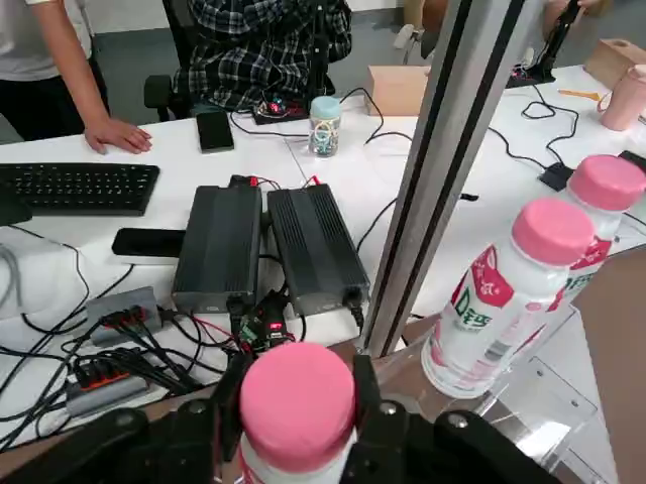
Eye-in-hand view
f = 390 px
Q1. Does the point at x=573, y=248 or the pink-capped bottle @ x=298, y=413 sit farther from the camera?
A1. Farther: the point at x=573, y=248

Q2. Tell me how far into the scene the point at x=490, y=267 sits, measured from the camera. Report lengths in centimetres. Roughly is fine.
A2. The depth is 25 cm.

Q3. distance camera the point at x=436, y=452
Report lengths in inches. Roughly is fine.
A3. Somewhere near 4 in.

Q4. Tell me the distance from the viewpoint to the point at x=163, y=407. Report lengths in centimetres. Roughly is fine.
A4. 51 cm or so.

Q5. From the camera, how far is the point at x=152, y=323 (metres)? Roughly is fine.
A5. Its depth is about 0.58 m.

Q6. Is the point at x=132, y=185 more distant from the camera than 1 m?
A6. No

